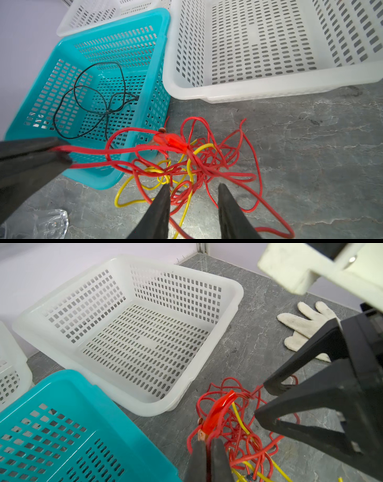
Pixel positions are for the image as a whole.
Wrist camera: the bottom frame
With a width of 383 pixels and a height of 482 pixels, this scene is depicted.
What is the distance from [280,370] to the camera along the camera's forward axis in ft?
0.499

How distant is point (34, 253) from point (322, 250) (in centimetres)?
51.8

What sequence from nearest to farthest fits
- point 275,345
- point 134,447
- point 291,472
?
point 134,447 < point 291,472 < point 275,345

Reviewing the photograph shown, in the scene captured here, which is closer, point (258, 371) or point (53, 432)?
point (53, 432)

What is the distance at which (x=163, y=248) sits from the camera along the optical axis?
563mm

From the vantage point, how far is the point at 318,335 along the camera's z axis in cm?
13.0

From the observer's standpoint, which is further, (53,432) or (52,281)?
(52,281)

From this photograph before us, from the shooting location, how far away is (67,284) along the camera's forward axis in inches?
14.94

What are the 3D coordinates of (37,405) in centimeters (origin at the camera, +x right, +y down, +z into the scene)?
(-18.7, 4.8, 23.4)

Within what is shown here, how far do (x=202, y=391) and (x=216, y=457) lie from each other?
23.9cm

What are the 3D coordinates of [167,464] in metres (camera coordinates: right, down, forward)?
(-0.020, 0.084, 0.164)

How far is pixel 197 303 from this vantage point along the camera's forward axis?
37.7 centimetres

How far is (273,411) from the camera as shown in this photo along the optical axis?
0.121 m

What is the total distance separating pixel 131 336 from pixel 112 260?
180 mm

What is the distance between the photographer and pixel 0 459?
9.19 inches

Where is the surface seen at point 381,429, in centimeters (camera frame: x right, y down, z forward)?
(8.9, 2.9, 7.7)

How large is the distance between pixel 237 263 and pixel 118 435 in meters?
0.611

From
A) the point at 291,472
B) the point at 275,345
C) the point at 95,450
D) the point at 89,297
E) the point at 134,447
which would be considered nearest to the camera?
the point at 134,447

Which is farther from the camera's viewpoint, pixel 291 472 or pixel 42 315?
pixel 42 315

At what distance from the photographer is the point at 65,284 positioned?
378 millimetres

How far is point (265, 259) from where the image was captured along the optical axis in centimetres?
8.6

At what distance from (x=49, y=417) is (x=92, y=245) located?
1.279 feet

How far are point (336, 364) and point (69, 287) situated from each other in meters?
0.463
